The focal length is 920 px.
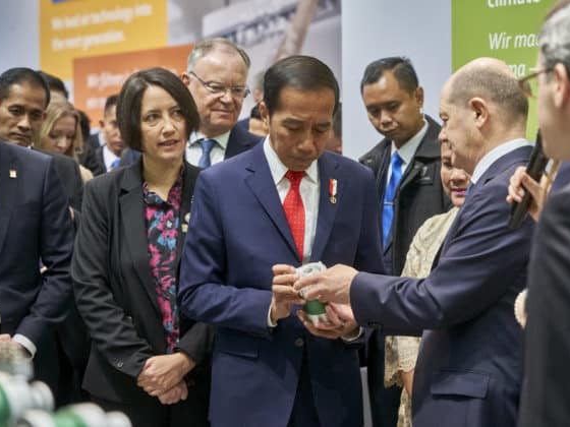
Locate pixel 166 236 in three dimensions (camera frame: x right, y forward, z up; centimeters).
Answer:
(-42, 328, -8)

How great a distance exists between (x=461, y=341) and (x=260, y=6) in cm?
491

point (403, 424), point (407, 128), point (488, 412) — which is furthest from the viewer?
point (407, 128)

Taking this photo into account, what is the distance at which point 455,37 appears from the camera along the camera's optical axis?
5140 mm

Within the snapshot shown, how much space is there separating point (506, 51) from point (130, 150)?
2.01 meters

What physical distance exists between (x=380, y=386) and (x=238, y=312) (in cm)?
143

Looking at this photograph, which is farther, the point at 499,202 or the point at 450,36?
the point at 450,36

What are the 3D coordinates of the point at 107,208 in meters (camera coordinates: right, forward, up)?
(-0.63, 3.29, 0.02)

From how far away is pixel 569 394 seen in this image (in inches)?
55.5

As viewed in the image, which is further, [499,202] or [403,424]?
[403,424]

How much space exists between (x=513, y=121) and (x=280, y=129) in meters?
0.71

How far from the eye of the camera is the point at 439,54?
17.3 ft

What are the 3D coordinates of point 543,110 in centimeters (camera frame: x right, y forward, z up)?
(45, 160, 18)

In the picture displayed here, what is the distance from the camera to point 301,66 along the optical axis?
2851 millimetres

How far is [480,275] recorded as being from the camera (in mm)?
2302

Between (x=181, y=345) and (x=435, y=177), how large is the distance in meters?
1.62

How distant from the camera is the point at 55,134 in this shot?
5299mm

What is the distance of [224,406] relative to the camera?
9.27ft

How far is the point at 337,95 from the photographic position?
9.55 ft

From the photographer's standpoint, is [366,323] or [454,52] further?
[454,52]

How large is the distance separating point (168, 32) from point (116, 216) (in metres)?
4.58

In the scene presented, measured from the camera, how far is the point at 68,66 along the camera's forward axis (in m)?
8.44

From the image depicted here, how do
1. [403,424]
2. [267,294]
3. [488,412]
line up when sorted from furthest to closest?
[403,424] > [267,294] > [488,412]
